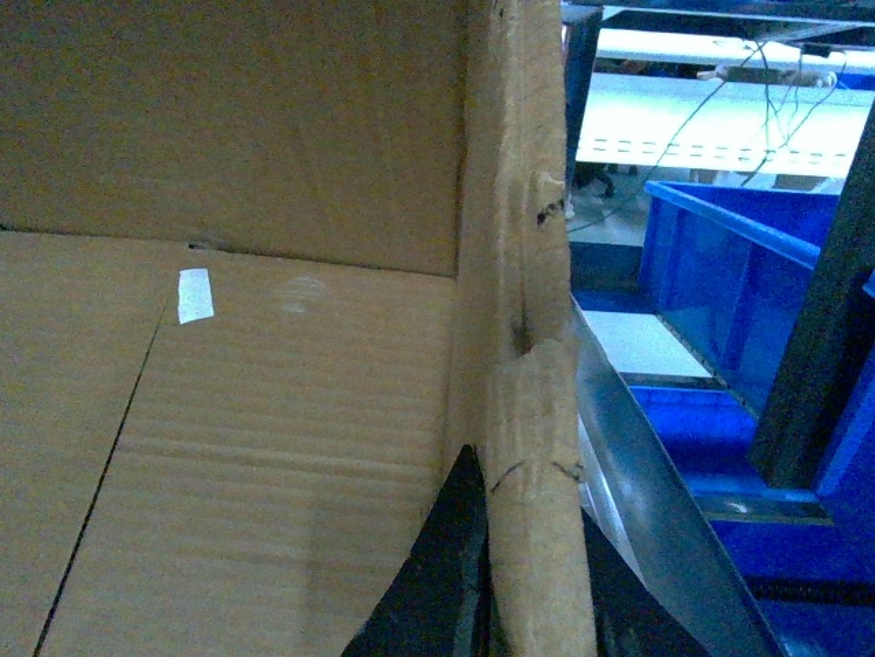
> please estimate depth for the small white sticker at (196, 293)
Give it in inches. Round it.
Approximately 11 inches.
